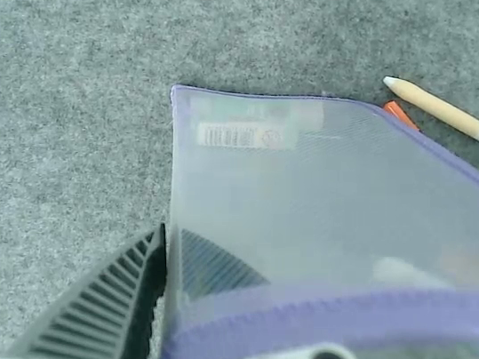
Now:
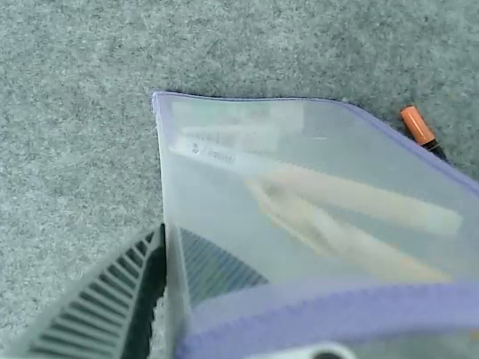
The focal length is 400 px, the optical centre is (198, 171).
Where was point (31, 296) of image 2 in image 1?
[17, 305]
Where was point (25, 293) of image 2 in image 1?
[10, 302]
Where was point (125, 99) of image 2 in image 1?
[106, 102]
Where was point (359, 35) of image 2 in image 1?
[339, 31]
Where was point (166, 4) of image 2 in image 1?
[144, 6]
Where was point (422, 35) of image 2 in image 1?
[403, 30]
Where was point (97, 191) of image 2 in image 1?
[80, 196]
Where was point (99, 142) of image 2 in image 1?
[81, 147]
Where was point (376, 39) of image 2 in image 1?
[356, 35]
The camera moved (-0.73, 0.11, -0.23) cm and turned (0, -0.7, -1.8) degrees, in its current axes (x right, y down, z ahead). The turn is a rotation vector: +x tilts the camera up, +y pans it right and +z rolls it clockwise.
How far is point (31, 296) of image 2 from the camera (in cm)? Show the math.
Match in image 1: (17, 305)
Lens distortion: small
Corrected for the turn = (17, 305) rotated by (0, 0.7, 1.8) degrees = (19, 299)
Disparity in x = 19 - 31 = -12 px
Pixels from centre = 19 - 198 = -179 px
Depth = (focal length * move right - pixels from centre * move ahead) / disparity = (400 * (-0.73) - (-179) * (-0.23)) / (-12) = (-292 - 41.17) / (-12) = -333.17 / (-12) = 27.8 cm
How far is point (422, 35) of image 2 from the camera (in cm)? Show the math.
Match in image 1: (403, 30)
Lens distortion: small
Corrected for the turn = (403, 30) rotated by (0, 0.7, 1.8) degrees = (414, 36)
Disparity in x = 414 - 422 = -8 px, too small to triangulate
Estimated depth: about 27.0 cm
